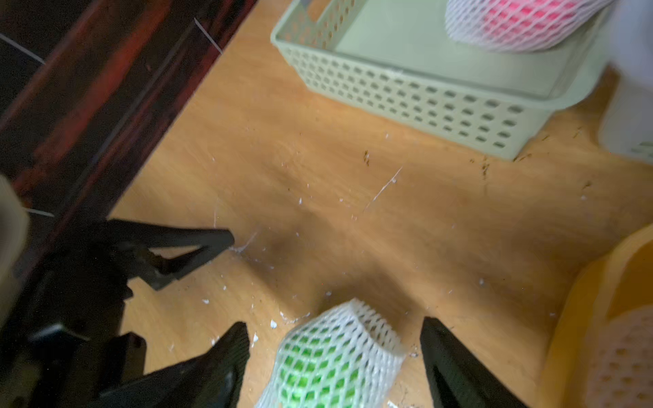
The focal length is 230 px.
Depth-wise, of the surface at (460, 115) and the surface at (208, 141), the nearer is the surface at (460, 115).
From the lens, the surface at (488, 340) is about 7.0 in away.
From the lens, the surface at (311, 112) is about 12.8 in away.
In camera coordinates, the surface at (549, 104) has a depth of 5.5 in.
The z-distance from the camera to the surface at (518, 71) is 9.1 in.
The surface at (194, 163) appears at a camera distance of 15.4 in.
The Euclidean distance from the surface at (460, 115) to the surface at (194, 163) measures 15.7 in.
